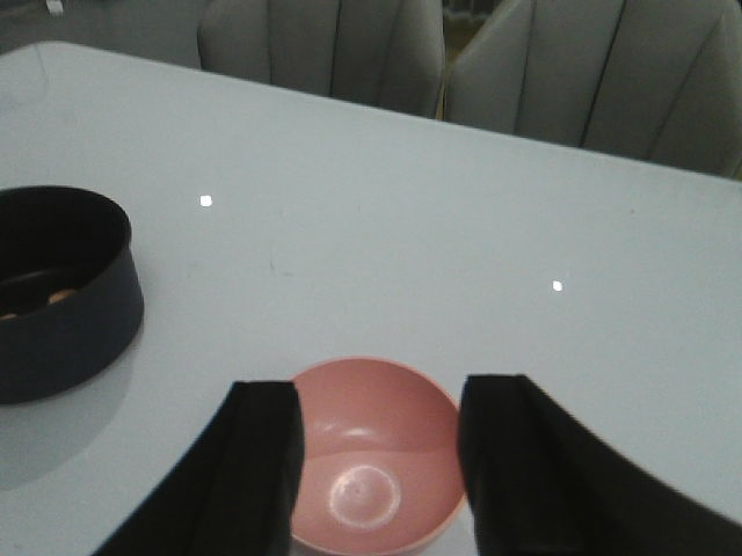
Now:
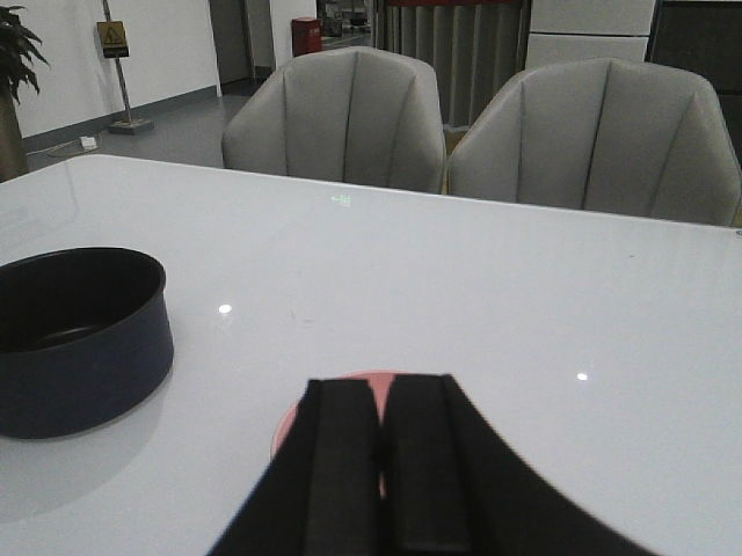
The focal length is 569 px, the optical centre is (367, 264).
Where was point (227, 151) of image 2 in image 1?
[204, 41]
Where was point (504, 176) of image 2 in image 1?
[506, 95]
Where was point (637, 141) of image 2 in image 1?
[651, 67]
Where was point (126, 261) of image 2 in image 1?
[88, 205]
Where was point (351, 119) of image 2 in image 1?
[343, 16]
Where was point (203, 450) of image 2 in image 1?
[175, 422]
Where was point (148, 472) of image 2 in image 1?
[117, 446]
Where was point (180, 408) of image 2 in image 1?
[151, 372]
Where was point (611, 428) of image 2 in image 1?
[594, 413]
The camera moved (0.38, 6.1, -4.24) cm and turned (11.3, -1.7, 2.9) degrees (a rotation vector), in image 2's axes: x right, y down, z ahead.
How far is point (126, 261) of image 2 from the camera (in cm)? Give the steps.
Match in image 1: (88, 205)
Lens distortion: small
Without the rotation = (88, 205) rotated by (-11.3, 1.7, -2.9) degrees = (109, 331)
Disparity in y = 331 - 261 = 70 px
Pixels from centre = 331 - 264 = 67 px
Depth = (focal length * move down - pixels from centre * move ahead) / disparity = (569 * 6.1 - 67 * (-4.24)) / 70 = (3470.9 - (-284.08)) / 70 = 3754.98 / 70 = 53.6 cm
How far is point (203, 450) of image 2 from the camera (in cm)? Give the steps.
Match in image 1: (175, 422)
Lens distortion: small
Without the rotation = (175, 422) rotated by (-11.3, 1.7, -2.9) degrees = (191, 559)
Disparity in y = 559 - 450 = 109 px
Pixels from centre = 559 - 264 = 295 px
Depth = (focal length * move down - pixels from centre * move ahead) / disparity = (569 * 6.1 - 295 * (-4.24)) / 109 = (3470.9 - (-1250.8)) / 109 = 4721.7 / 109 = 43.3 cm
